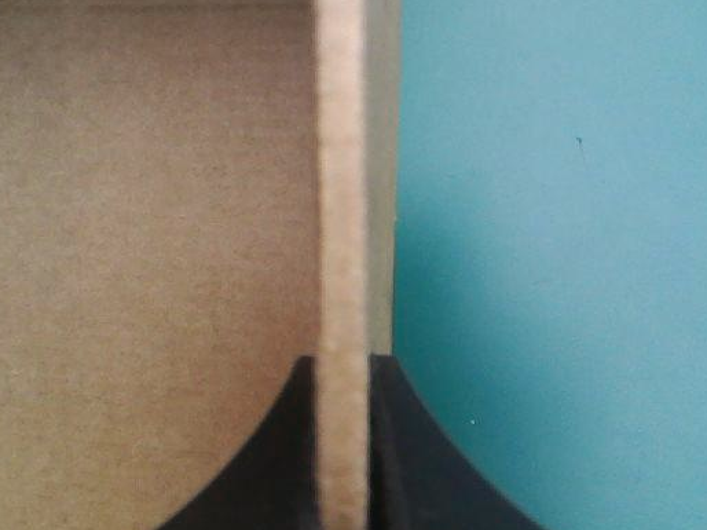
Tell me how far into the scene point (x=594, y=519) sits, measured from the camera. No need to be exact.
294 millimetres, roughly.
which is nearer, point (x=623, y=477) or point (x=76, y=424)
Point (x=76, y=424) is closest.
Could you tell me how far apart point (x=270, y=490) and point (x=623, y=477) really are? No need to be exact.
Looks like 255 millimetres.
